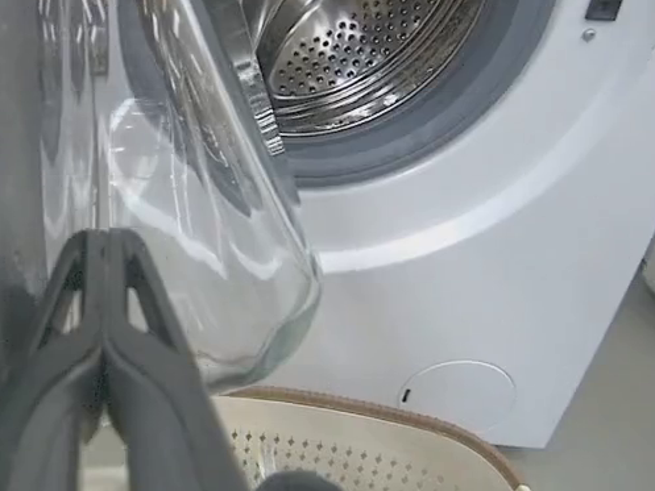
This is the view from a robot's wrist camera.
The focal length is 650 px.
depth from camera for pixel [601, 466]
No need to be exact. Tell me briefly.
Approximately 83 cm.
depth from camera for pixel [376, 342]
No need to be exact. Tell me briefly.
Approximately 68 cm.
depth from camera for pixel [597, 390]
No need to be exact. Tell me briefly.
Approximately 93 cm.
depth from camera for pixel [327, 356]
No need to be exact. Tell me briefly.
Approximately 68 cm.
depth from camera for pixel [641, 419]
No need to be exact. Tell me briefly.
Approximately 90 cm.
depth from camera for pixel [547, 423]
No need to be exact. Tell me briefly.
Approximately 76 cm.
